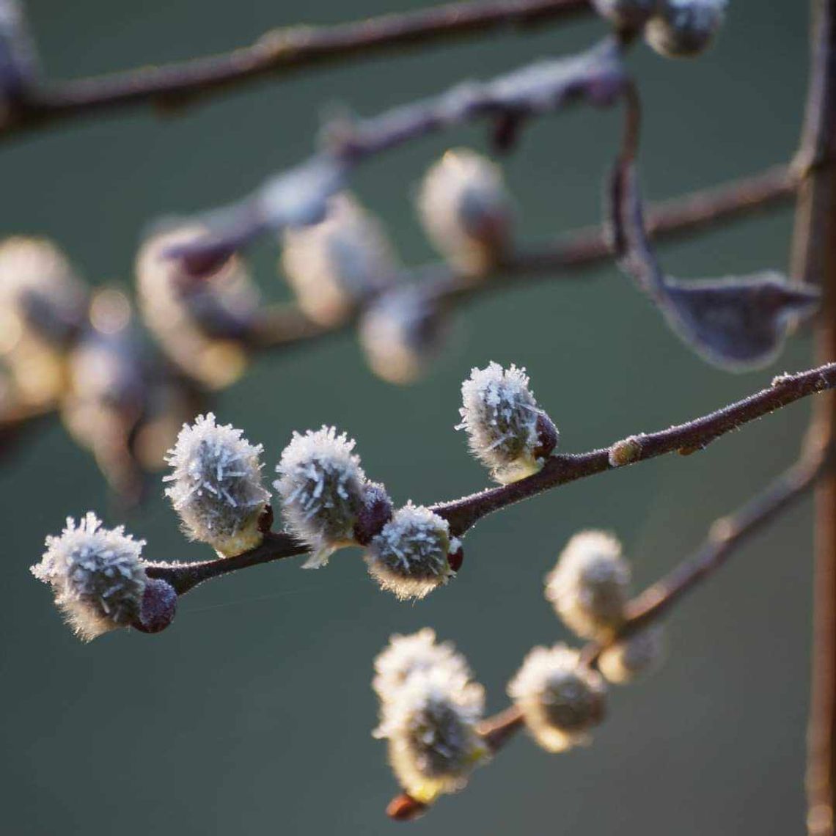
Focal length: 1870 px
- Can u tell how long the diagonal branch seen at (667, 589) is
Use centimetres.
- roughly 7.5 cm
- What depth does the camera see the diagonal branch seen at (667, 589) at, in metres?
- roughly 0.252 m
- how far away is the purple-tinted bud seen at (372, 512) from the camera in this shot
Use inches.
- roughly 8.0 in
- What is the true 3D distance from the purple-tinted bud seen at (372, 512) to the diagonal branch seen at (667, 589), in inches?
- roughly 2.5 in
